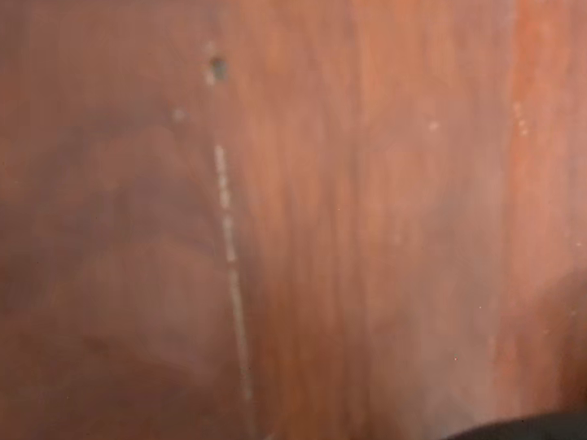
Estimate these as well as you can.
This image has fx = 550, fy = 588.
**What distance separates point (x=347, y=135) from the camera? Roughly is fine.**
3 inches

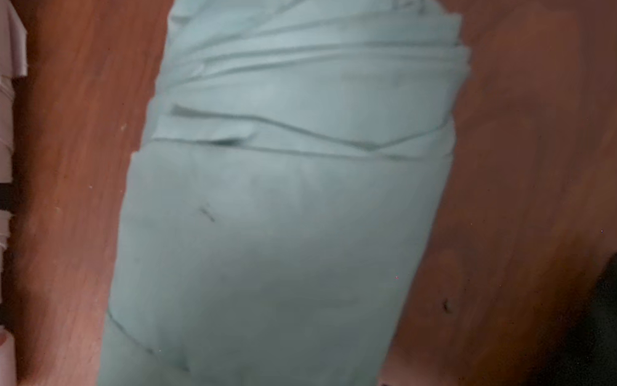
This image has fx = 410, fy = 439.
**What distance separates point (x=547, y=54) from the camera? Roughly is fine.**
5 inches

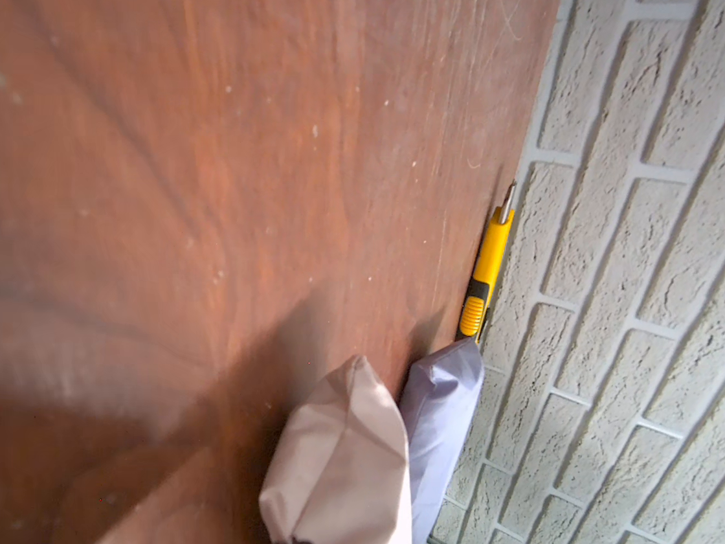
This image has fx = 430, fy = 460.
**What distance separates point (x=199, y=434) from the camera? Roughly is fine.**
4 inches

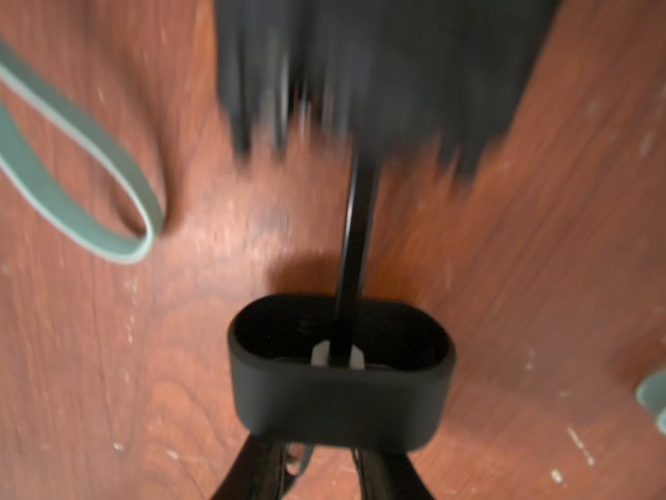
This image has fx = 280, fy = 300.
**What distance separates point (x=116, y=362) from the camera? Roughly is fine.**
4 inches

